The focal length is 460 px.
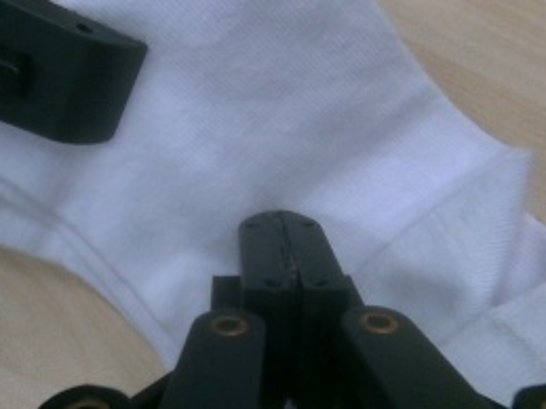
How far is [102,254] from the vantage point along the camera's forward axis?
0.097m

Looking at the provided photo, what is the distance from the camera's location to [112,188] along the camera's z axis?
0.349 ft

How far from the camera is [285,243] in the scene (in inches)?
3.45

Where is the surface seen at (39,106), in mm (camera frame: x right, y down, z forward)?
(-42, -17, 78)

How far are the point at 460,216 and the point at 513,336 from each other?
24 millimetres

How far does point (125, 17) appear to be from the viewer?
0.288 feet

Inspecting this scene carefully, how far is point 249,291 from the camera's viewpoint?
0.241 feet

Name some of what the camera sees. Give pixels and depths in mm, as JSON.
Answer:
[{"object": "sock", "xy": [283, 125], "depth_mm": 110}]

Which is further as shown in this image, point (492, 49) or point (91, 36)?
point (492, 49)

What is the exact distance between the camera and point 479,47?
128 mm

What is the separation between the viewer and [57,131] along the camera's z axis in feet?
0.267

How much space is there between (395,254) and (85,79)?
2.68 inches

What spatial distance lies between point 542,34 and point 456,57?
0.022 meters

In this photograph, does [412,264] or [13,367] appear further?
[13,367]

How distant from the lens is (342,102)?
0.098 meters

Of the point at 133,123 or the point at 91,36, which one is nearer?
the point at 91,36

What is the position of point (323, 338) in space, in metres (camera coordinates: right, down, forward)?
(0.008, 0.022, 0.074)

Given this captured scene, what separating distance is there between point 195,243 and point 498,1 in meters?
0.105
